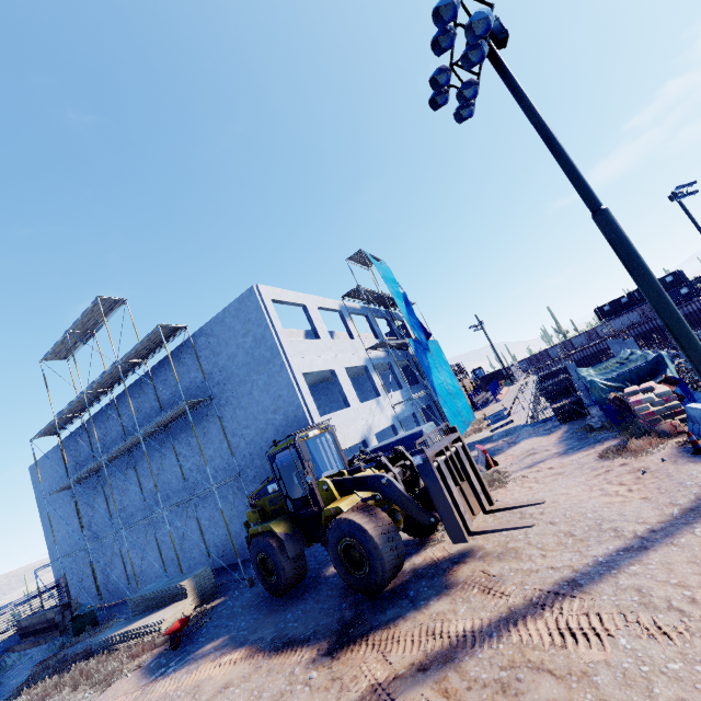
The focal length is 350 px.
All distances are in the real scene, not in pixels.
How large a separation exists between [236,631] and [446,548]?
6.46 metres

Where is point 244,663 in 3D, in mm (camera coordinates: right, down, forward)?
(-2411, 7134, 7996)

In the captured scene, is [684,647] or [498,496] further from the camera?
[498,496]

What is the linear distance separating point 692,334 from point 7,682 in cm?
2787

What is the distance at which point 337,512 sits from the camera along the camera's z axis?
885 centimetres

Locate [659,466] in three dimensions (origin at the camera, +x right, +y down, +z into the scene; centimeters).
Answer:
(725, 271, 821)

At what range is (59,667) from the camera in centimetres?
1375

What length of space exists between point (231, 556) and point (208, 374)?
9337 millimetres

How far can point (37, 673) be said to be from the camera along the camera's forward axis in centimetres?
1434

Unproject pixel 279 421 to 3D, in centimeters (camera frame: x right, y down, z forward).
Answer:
(-324, 324, 1606)

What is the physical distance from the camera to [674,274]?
185 ft

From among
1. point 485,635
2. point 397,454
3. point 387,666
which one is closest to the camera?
point 485,635

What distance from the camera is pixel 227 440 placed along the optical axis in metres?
16.8

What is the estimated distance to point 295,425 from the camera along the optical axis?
51.4 ft

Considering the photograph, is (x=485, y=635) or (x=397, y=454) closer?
(x=485, y=635)

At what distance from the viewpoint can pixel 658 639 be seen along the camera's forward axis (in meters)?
4.23

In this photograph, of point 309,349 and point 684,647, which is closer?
point 684,647

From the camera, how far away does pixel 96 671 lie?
37.7ft

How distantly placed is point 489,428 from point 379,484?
56.2 feet

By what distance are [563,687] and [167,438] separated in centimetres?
2055

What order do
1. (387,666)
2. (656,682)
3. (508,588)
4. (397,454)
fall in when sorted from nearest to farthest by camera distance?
1. (656,682)
2. (387,666)
3. (508,588)
4. (397,454)

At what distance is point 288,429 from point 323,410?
755cm

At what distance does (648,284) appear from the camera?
7.14 metres
